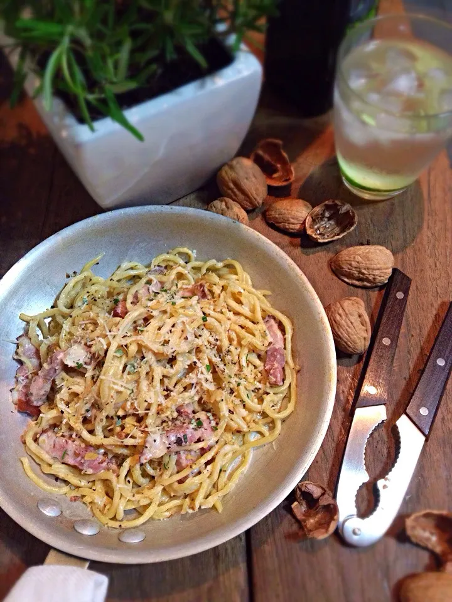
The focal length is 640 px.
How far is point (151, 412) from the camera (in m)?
0.372
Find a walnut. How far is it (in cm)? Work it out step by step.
Pixel: (363, 265)
Edge pixels: (330, 266), (393, 264)
Size in pixels = √((393 - 330)² + (266 - 264)²) = 63 px
Actual size ≈ 4.2 cm
Depth = focal length × actual size / size in pixels = 640 × 4.2 / 63 = 42.7 cm
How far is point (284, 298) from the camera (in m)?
0.414
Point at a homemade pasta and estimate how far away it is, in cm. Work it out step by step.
Pixel: (153, 385)
Edge pixels: (25, 471), (271, 308)
Size in pixels = √((271 - 25)² + (471 - 308)²) = 295 px
Actual size ≈ 17.8 cm
Depth = focal length × actual size / size in pixels = 640 × 17.8 / 295 = 38.6 cm
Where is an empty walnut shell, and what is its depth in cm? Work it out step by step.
Pixel: (315, 510)
Edge pixels: (304, 481), (324, 537)
Size in pixels = √((324 - 304)² + (537 - 481)²) = 59 px
Actual size ≈ 3.4 cm
Depth = focal length × actual size / size in pixels = 640 × 3.4 / 59 = 36.9 cm
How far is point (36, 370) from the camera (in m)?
0.391
